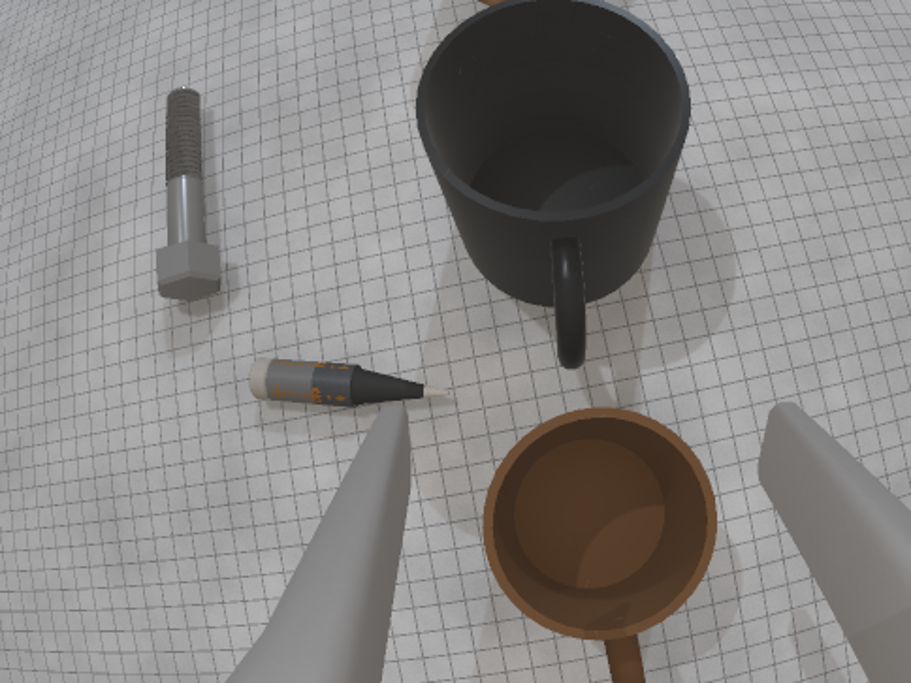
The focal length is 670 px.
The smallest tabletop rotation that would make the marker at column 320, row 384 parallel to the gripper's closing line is 5 deg.
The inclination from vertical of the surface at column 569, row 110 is 0 deg.
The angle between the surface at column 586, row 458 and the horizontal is 0 deg.
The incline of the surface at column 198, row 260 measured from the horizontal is 59 deg.
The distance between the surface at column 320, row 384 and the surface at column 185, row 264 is 8.7 cm.
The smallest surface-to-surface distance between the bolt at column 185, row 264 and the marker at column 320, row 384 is 4.4 cm.
